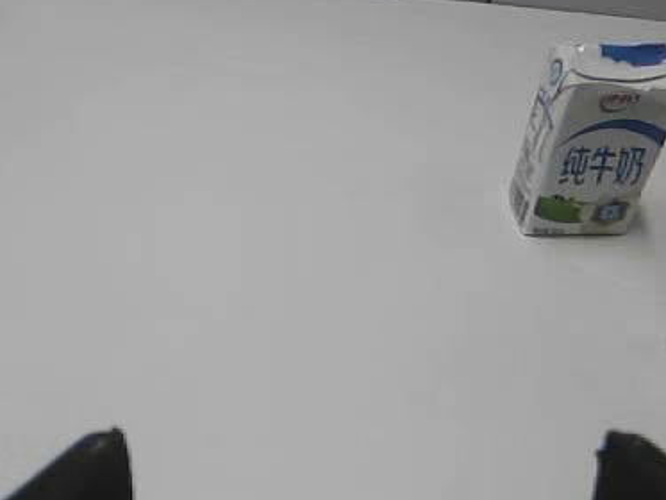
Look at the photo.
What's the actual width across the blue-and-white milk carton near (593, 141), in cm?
7 cm
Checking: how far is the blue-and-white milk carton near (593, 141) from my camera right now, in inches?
19 in
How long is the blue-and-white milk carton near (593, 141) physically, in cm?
11 cm
